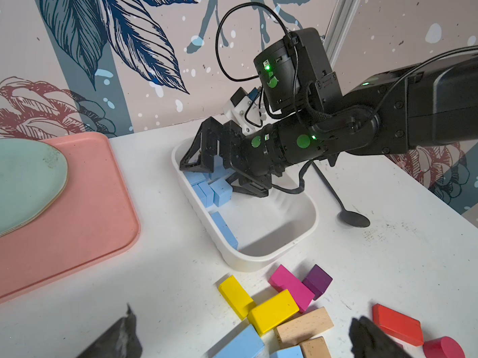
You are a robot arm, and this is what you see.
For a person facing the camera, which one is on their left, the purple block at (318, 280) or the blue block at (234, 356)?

the purple block

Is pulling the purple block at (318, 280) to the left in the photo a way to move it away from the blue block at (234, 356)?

no

